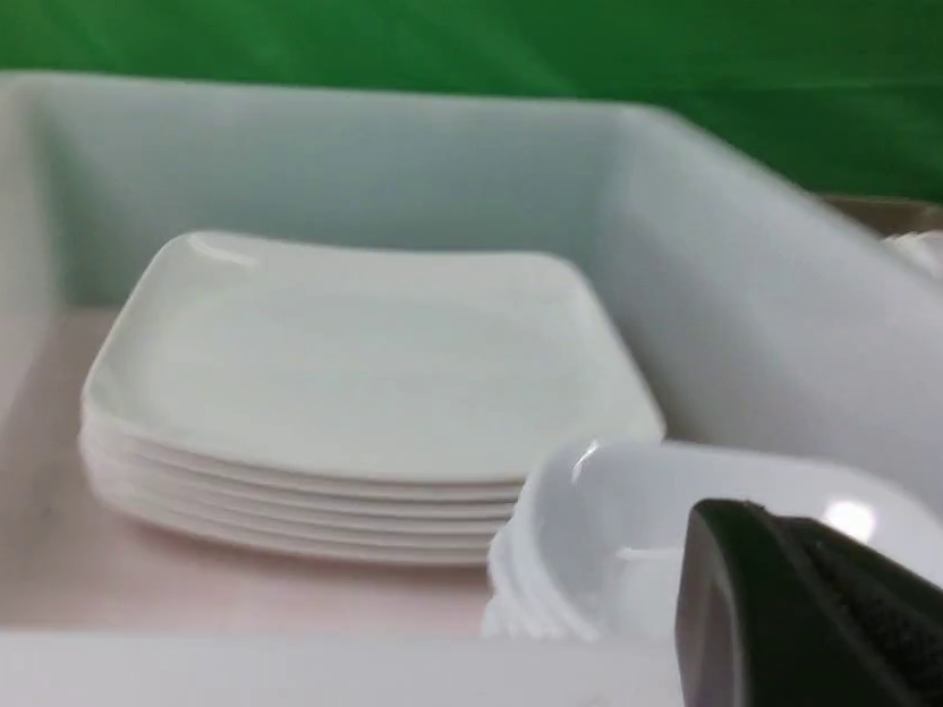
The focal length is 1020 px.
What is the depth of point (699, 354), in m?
0.49
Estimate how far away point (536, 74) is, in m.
0.64
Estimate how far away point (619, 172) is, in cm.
60.5
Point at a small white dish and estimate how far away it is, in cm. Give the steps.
Location: (324, 363)
Opposite edges: (103, 344), (643, 381)
Apparent size = sqrt((643 - 103)^2 + (381 - 344)^2) = 541 px
Physical size ≈ 23.6 cm
Depth = focal length * physical size / apparent size = 1020 * 23.6 / 541 = 44.5 cm
